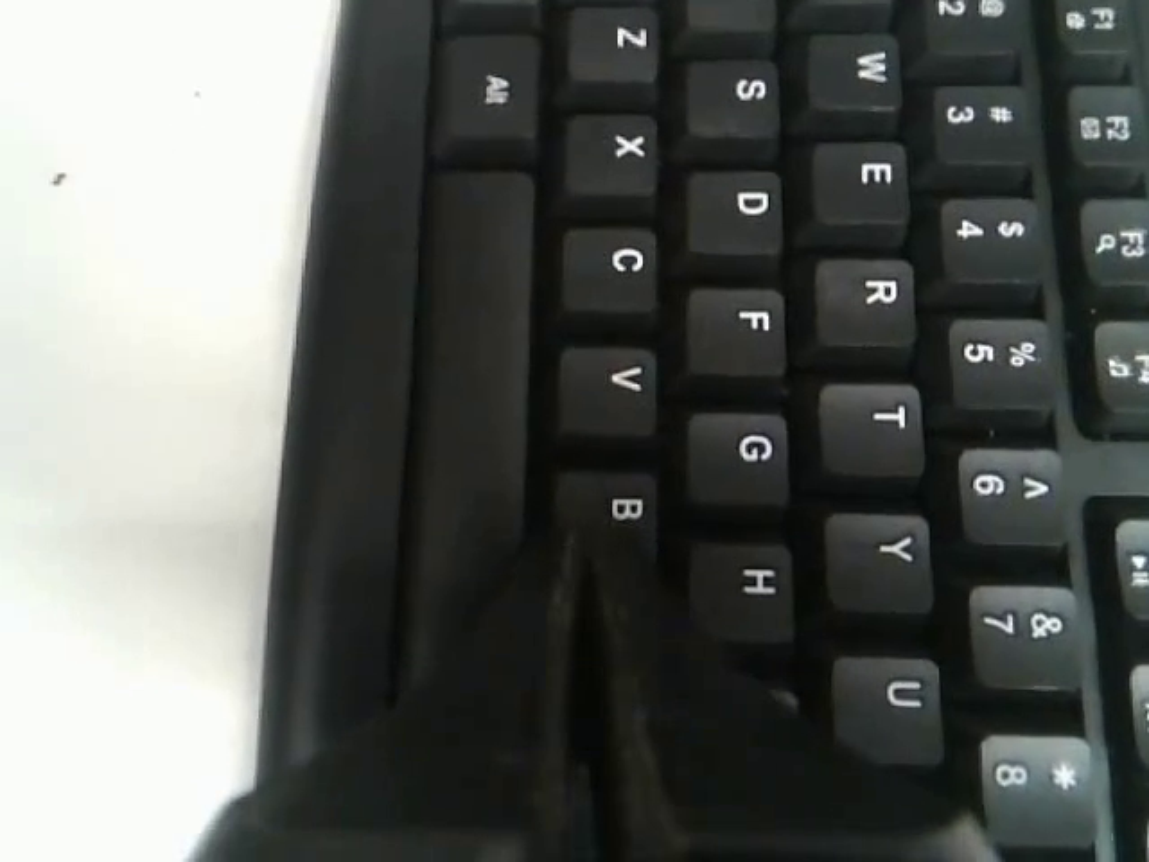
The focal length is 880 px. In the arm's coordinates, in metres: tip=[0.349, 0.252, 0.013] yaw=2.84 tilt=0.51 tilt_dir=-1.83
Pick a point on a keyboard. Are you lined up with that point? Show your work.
Keyboard: pixel (763, 288)
Where the gripper would land: (585, 642)
Gap right in the image ≈ 0.026 m
Gap up in the image ≈ 0.051 m
Image right, in the arm's axes = (cos(yaw), sin(yaw)) = (cos(2.84), sin(2.84)) = (-0.955, 0.297)
Image up, in the arm's axes = (-sin(yaw), cos(yaw)) = (-0.297, -0.955)
Move = gap right × image right + gap up × image up = 0.026 × (-0.955, 0.297) + 0.051 × (-0.297, -0.955) = (-0.040, -0.041) m
Target = tip + move = (0.349, 0.252) + (-0.040, -0.041) = (0.309, 0.211) m
Distance to move = √((-0.040)² + (-0.041)²) = 0.057 m
Lined up (within 0.02 m)? 0.057 ≥ 0.02, so no
